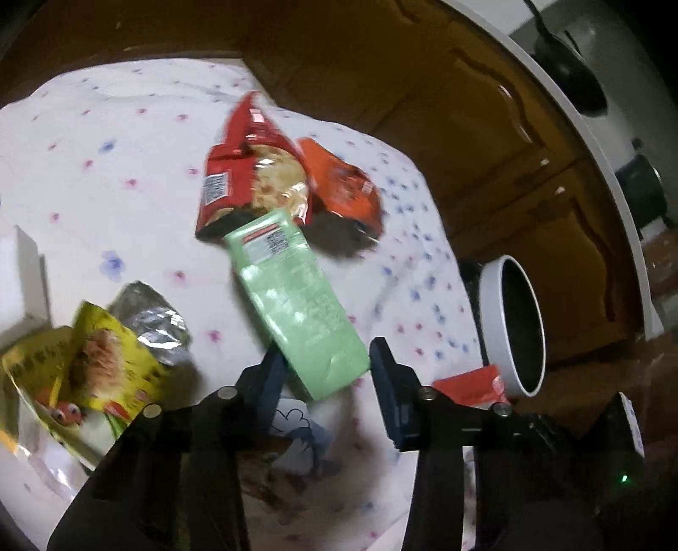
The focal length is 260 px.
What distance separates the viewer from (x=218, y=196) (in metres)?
0.123

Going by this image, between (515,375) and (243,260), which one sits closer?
(243,260)

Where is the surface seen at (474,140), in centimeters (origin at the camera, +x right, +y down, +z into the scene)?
(35.1, -33.0, 48.6)

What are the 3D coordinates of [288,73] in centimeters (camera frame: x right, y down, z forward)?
(-15.6, -83.6, 81.4)

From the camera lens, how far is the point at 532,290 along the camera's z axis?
0.335 m

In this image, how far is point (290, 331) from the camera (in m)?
0.112

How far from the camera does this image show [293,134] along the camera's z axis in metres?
0.210

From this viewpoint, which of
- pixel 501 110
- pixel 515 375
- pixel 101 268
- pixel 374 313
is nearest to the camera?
pixel 101 268

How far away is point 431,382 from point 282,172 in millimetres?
187

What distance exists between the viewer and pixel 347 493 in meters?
0.127

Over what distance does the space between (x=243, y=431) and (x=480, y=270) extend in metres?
0.330

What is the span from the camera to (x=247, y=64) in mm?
965

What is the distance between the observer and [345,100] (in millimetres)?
702

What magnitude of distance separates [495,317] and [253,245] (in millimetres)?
257

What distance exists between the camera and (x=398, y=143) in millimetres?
644

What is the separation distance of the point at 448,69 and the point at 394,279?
0.619 meters

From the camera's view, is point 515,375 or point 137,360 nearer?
point 137,360

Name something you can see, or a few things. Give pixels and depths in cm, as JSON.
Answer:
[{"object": "pale green rectangular carton", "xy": [296, 305], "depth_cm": 11.5}, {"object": "barcode", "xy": [216, 188], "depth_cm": 12.3}, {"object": "silver foil wrapper", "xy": [156, 318], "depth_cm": 10.2}, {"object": "orange crumpled wrapper", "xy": [343, 186], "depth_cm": 15.6}]
